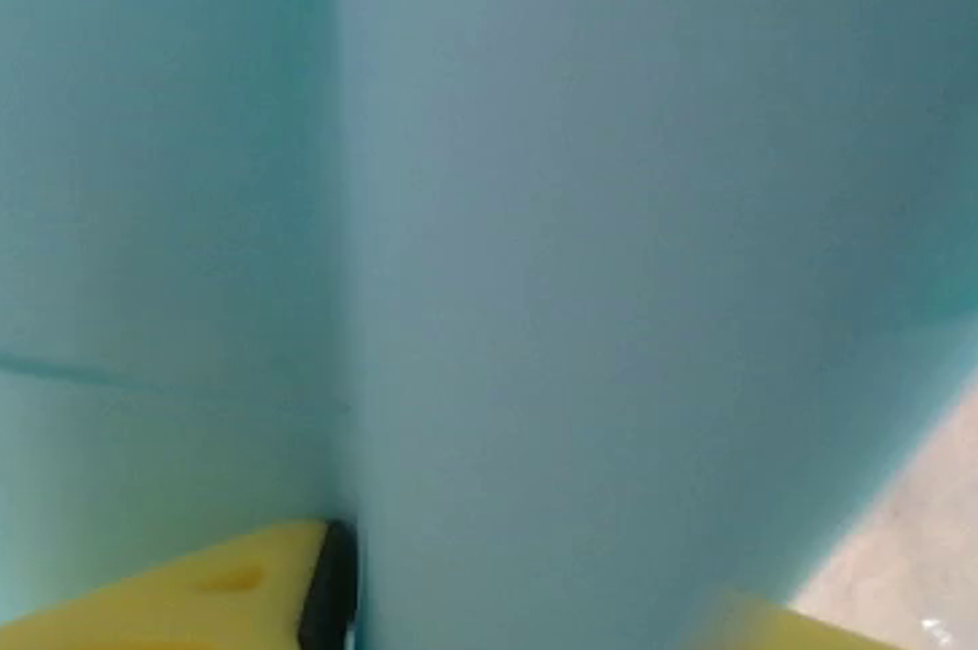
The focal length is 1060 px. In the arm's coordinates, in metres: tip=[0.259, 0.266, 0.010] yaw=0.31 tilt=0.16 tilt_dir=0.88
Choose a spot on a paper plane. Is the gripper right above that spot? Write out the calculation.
Paper plane: at (347, 60)
Where the gripper would land: (404, 571)
Error right in the picture ≈ -0.004 m
Error up in the picture ≈ 0.046 m
Picture right, in the arm's axes = (cos(yaw), sin(yaw)) = (cos(0.31), sin(0.31)) = (0.952, 0.305)
Picture up, in the arm's axes = (-sin(yaw), cos(yaw)) = (-0.305, 0.952)
Move = error right · picture right + error up · picture up = -0.004 · (0.952, 0.305) + 0.046 · (-0.305, 0.952) = (-0.018, 0.043) m
Target = tip + move = (0.259, 0.266) + (-0.018, 0.043) = (0.241, 0.309) m
Distance to move = √((-0.018)² + 0.043²) = 0.047 m
Lined up (within 0.02 m)? 0.047 ≥ 0.02, so no
